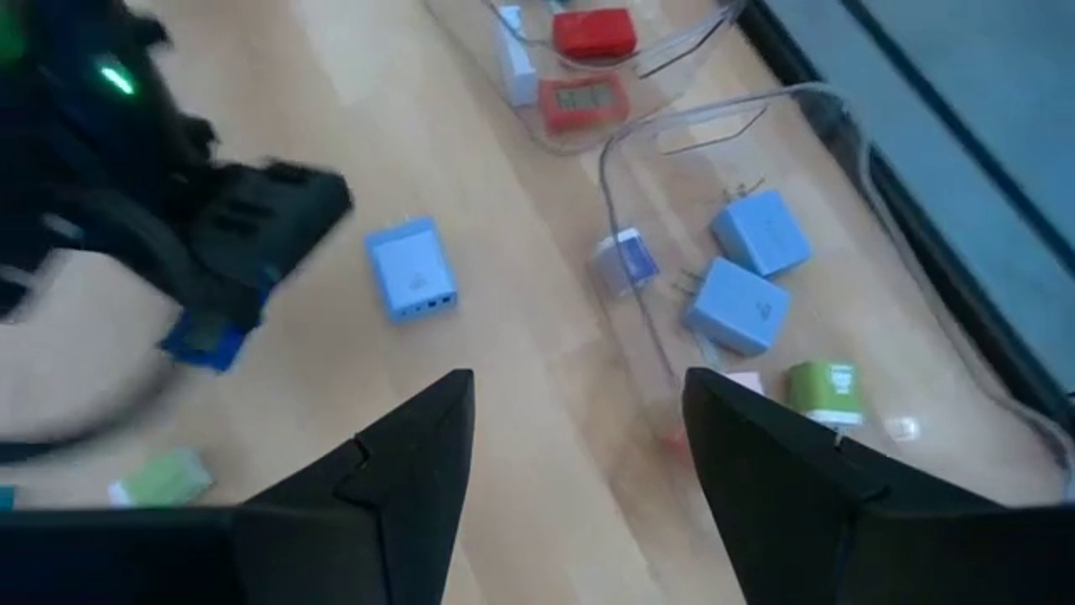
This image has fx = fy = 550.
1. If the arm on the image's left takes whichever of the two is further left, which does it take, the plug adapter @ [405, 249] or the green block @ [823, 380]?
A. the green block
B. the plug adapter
B
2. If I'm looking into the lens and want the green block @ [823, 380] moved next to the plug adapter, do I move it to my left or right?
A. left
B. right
B
